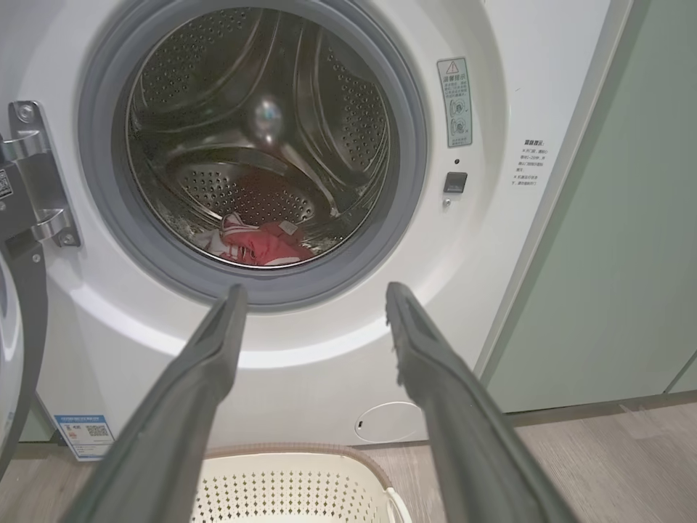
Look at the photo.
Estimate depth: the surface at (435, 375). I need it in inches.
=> Estimated at 2.9 inches.
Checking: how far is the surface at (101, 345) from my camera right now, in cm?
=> Close to 40.1 centimetres.
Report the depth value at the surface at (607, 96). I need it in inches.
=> It's 13.5 inches away.
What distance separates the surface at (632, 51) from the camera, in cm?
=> Approximately 32.3 centimetres.
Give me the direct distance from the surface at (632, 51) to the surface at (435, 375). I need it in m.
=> Best guess: 0.411 metres.
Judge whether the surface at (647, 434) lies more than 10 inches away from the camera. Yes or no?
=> Yes.
